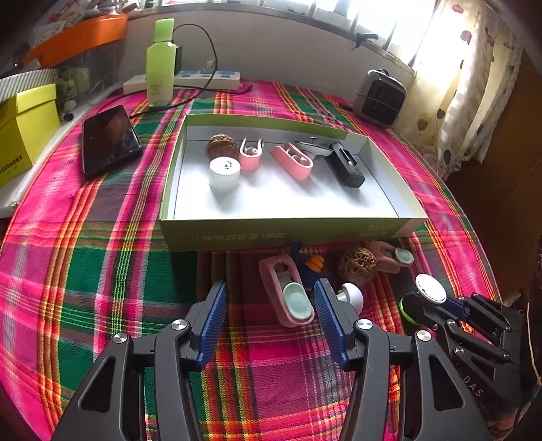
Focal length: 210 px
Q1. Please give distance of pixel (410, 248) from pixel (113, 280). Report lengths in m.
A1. 0.277 meters

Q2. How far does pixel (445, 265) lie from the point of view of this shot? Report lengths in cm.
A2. 19.4 centimeters

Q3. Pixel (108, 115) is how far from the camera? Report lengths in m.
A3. 0.203 meters

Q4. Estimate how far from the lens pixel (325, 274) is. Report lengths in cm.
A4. 15.3 centimeters

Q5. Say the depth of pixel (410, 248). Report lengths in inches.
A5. 7.6 inches

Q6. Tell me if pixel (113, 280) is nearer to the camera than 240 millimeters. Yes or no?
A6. Yes

